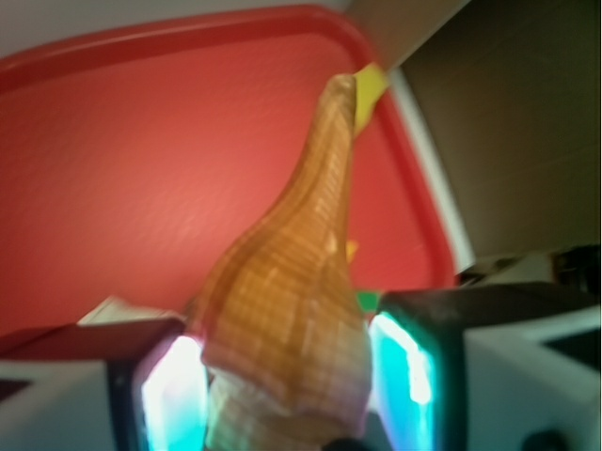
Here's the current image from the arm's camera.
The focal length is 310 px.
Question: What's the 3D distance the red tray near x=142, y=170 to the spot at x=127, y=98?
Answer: About 0.05 m.

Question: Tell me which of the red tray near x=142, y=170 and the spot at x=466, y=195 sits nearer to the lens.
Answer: The red tray near x=142, y=170.

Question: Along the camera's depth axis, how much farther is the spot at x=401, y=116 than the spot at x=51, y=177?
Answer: About 0.08 m.

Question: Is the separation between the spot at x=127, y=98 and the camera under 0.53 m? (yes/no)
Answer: Yes.

